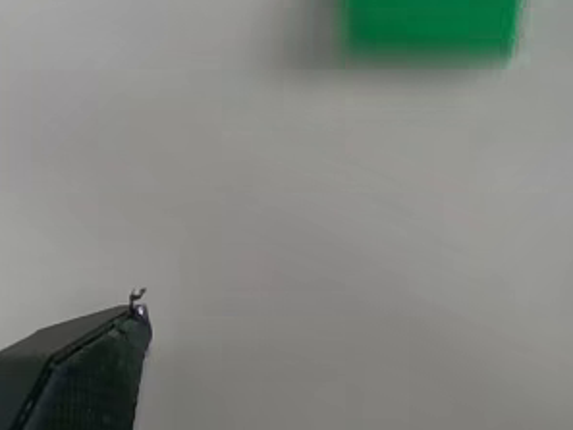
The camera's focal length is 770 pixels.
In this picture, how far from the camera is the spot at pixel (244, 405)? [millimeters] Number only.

105

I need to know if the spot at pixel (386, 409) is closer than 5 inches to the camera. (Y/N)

Y

